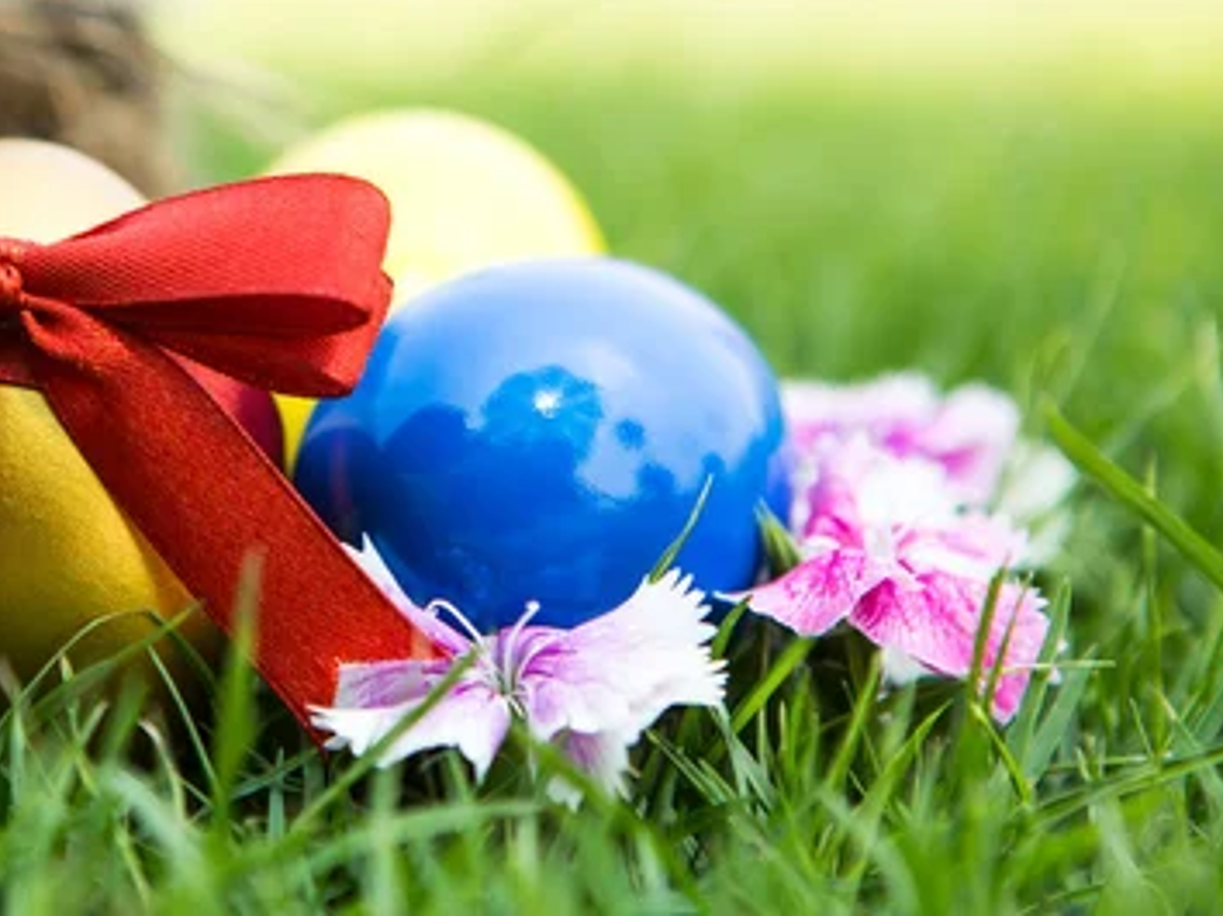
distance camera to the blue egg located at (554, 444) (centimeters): 32.3
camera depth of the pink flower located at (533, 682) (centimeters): 30.4
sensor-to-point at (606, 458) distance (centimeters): 32.3
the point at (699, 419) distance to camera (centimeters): 32.8
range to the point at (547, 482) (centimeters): 32.1
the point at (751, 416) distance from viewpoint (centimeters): 33.3
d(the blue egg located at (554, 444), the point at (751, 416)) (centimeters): 2.3
